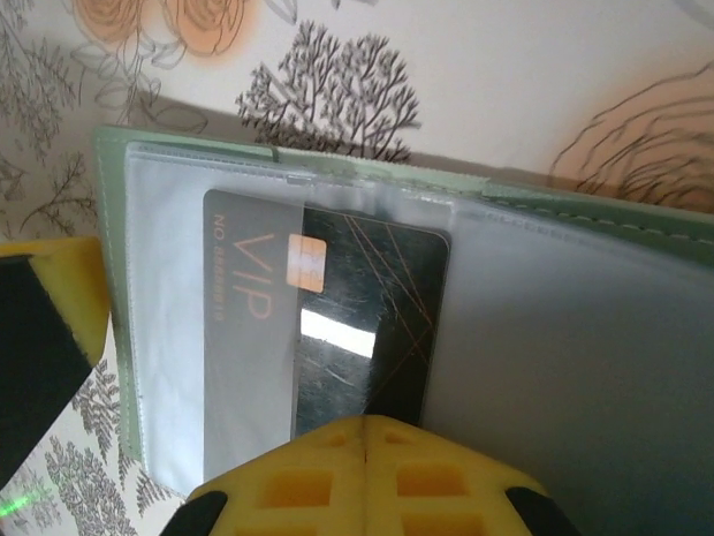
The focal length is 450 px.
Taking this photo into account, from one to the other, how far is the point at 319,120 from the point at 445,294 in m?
0.044

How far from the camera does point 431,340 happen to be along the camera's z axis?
8.4cm

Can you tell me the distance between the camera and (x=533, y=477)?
8.0 cm

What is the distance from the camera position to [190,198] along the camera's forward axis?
110 mm

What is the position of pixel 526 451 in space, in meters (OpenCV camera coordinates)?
(0.030, 0.033, 0.080)

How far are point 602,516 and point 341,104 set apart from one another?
8.8cm

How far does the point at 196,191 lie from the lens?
0.109 metres

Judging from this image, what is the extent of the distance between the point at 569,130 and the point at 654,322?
3.1 cm

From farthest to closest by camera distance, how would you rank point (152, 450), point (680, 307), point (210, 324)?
point (152, 450) → point (210, 324) → point (680, 307)

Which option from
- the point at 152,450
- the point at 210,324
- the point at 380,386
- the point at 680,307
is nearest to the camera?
the point at 680,307

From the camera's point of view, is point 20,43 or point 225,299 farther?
point 20,43

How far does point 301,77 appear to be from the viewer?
9.2cm

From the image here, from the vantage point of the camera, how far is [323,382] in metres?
0.100

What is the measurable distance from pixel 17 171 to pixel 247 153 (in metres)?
0.129

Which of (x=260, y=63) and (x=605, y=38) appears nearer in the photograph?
(x=605, y=38)

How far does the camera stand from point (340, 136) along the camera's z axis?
9.0 cm

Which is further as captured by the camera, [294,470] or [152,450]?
[152,450]

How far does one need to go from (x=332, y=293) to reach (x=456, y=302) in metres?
0.026

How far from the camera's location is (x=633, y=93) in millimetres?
62

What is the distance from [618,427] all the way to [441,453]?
28mm

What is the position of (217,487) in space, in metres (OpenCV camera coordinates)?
(-0.020, 0.032, 0.065)

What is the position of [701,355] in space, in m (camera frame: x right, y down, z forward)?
(0.049, 0.012, 0.062)

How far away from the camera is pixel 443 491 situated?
7.2 centimetres
